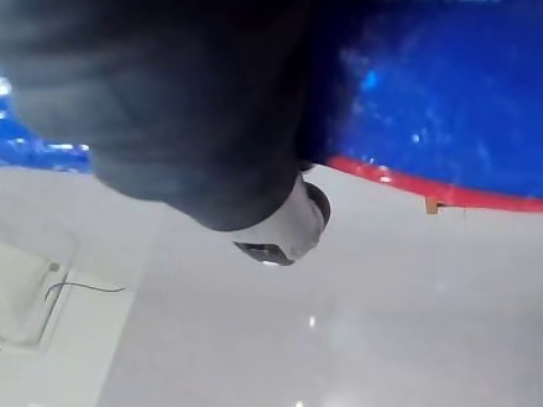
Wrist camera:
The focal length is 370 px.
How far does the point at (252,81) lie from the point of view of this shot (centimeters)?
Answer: The estimated depth of the point at (252,81) from the camera is 6.3 cm.
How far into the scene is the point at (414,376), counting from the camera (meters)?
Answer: From where the picture was taken, the point at (414,376) is about 1.074 m away.
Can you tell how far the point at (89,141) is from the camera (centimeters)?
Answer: Seen from the camera, the point at (89,141) lies at a depth of 6.7 cm.
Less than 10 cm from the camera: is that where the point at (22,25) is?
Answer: Yes
